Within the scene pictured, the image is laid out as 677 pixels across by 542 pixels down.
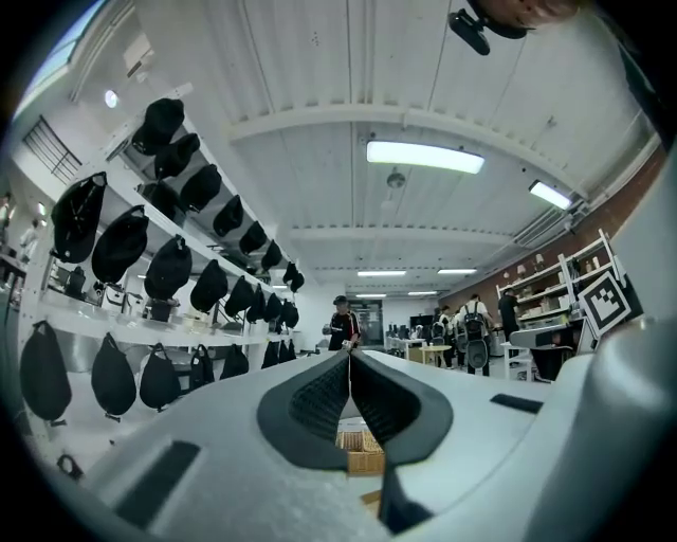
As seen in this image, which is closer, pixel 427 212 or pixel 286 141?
pixel 286 141

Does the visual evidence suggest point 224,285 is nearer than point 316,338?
Yes

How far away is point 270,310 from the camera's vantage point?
4.053 ft

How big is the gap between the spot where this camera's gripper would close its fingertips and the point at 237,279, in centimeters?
110.0

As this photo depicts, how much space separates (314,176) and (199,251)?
66.53 inches

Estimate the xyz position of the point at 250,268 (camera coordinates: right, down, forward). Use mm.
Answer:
(-919, -27, 1470)

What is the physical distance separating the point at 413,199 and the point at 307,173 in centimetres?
152.8

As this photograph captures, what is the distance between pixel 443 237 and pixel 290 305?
9.496ft

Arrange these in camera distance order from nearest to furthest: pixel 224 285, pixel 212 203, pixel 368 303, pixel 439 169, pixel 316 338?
1. pixel 224 285
2. pixel 212 203
3. pixel 439 169
4. pixel 316 338
5. pixel 368 303

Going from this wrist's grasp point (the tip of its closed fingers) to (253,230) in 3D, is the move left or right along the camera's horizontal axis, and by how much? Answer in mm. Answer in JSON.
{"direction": "left", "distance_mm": 605}

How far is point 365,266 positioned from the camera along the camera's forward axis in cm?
450.6

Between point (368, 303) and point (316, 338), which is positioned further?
point (368, 303)

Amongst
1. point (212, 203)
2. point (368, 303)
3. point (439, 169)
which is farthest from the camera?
point (368, 303)

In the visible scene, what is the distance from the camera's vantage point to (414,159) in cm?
120.7

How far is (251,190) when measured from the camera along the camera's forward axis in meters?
1.666

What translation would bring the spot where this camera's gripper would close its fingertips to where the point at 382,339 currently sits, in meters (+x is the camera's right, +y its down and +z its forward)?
(1.397, 2.333, 5.141)

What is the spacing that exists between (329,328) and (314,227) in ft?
5.877

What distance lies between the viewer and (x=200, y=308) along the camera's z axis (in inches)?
23.11

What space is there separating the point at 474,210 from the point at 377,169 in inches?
74.14

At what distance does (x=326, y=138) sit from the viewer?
1361 mm

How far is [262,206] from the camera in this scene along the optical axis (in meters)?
1.963

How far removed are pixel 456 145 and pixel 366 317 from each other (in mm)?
5254

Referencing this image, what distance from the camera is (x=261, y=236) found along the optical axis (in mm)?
1026

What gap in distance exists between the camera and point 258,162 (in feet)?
5.144

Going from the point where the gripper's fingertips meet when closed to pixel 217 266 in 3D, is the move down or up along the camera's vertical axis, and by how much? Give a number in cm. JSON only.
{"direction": "up", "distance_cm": 7.7}

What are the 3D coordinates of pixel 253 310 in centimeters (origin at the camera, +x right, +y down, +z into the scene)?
(-60.3, 27.0, 98.9)

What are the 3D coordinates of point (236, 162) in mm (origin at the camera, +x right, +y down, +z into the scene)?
(-1109, -1141, 1307)
